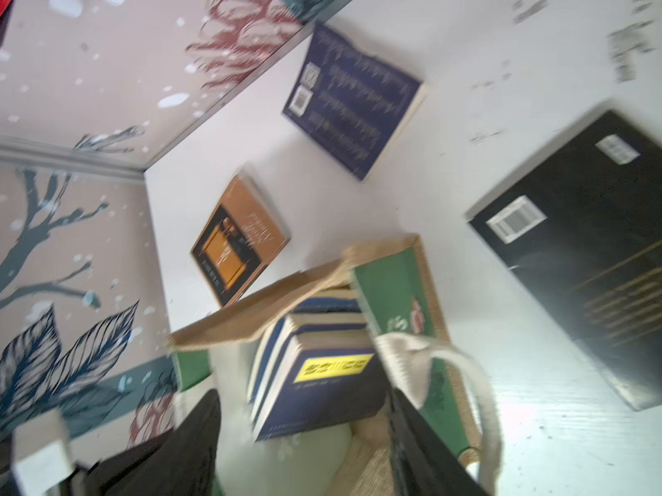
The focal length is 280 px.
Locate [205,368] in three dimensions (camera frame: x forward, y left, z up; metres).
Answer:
(0.233, 0.110, -0.098)

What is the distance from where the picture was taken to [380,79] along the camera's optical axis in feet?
1.186

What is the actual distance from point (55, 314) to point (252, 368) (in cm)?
53.2

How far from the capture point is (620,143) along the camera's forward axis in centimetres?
27.1

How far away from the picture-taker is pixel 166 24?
0.391 m

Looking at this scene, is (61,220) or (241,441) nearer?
(241,441)

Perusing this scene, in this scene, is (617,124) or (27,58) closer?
(617,124)

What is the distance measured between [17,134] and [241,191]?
1.535 feet

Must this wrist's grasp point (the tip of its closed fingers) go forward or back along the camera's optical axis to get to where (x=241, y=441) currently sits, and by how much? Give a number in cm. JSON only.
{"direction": "forward", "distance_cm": 17.7}

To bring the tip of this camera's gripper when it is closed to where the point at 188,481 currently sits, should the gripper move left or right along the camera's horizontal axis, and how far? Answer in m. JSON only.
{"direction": "left", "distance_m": 0.028}

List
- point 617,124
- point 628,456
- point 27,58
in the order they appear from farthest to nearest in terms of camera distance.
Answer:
point 27,58, point 628,456, point 617,124

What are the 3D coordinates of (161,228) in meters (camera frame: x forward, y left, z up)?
(0.648, 0.422, 0.046)

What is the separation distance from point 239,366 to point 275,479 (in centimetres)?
12.2

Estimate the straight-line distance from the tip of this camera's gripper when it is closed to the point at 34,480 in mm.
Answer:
176

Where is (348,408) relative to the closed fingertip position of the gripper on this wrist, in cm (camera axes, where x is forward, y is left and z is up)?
(25.3, -2.9, -13.4)

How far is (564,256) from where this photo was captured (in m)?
0.293

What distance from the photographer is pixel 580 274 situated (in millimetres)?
288

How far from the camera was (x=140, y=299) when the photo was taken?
2.144ft

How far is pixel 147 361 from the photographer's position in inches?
25.23

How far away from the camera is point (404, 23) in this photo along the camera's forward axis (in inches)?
14.33

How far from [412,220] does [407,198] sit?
0.028 metres

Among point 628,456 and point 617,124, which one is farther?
point 628,456

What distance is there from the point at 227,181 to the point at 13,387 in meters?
0.515

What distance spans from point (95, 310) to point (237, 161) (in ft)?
1.479

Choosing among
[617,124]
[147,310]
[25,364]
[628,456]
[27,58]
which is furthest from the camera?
[147,310]

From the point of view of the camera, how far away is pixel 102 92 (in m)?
0.460

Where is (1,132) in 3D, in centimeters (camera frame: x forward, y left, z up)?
(46.3, 62.7, 20.4)
